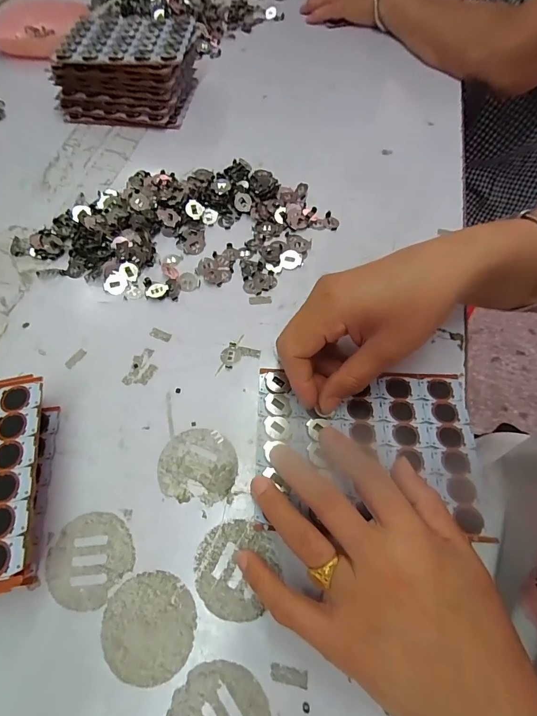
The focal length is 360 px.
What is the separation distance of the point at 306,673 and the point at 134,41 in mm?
617

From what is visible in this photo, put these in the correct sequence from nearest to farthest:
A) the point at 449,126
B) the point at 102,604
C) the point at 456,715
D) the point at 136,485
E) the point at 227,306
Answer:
the point at 456,715, the point at 102,604, the point at 136,485, the point at 227,306, the point at 449,126

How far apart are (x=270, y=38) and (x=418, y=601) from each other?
0.739m

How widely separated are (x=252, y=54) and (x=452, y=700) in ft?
2.380

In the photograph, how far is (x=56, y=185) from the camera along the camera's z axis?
39.6 centimetres

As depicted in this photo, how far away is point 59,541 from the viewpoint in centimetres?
21.7

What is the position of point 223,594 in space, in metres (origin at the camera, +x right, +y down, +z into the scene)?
(-0.028, 0.142, 0.209)

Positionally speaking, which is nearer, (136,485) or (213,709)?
(213,709)

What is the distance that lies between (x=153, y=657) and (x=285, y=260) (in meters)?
0.308

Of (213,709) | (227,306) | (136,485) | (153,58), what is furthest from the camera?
(153,58)

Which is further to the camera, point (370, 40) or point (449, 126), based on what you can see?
point (370, 40)

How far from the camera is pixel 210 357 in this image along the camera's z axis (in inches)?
11.49

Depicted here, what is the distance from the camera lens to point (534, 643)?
221 millimetres

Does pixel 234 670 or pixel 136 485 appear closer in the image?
pixel 234 670

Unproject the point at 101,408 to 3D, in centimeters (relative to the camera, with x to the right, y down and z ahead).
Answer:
(-12.9, 4.0, 26.5)

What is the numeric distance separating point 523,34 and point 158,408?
60.1 cm

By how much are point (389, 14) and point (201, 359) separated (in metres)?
0.605

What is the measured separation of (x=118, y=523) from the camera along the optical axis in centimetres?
22.4

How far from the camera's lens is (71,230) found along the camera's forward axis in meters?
0.351

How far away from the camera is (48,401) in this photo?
0.263m

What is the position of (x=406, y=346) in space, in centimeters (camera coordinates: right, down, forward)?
(8.3, -0.6, 23.4)

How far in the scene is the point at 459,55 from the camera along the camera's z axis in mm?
522

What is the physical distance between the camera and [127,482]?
239 mm
